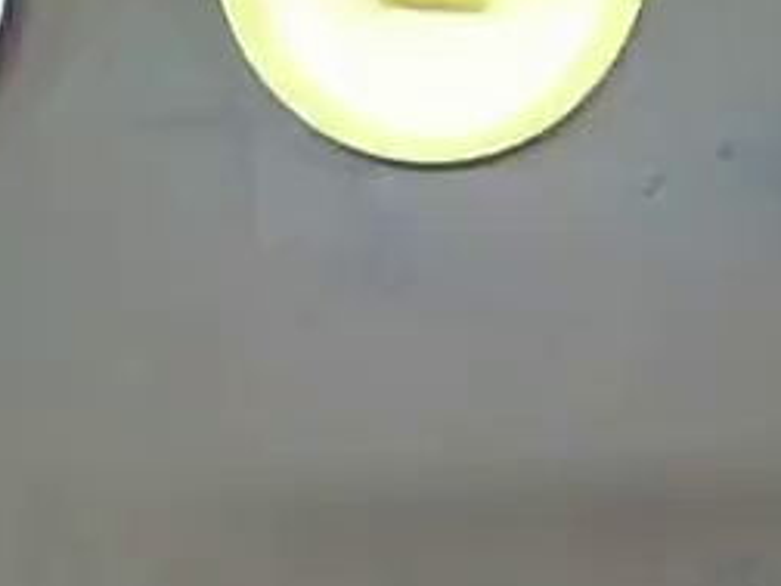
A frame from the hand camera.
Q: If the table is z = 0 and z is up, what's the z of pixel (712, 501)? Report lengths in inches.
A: Its height is 0.0 inches.
